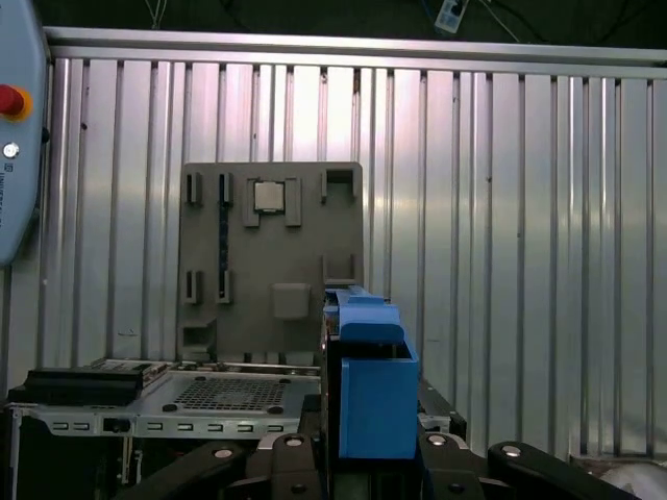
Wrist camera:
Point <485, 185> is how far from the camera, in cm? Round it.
50 centimetres or so.

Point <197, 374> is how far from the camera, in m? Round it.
The depth is 0.41 metres.

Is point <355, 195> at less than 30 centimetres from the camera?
no

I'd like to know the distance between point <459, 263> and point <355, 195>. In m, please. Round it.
Roughly 0.15 metres in a straight line.

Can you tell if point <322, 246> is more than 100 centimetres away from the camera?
no

